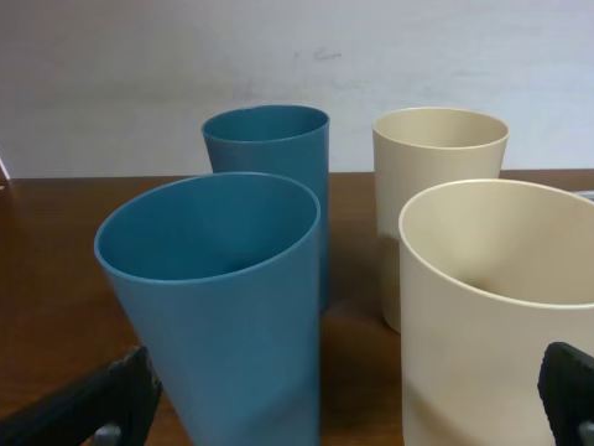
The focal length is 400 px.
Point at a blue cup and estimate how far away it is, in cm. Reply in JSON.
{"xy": [207, 247], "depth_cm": 20.9}
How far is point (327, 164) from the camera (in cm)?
28.6
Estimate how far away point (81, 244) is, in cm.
46.3
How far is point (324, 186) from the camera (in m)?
0.288
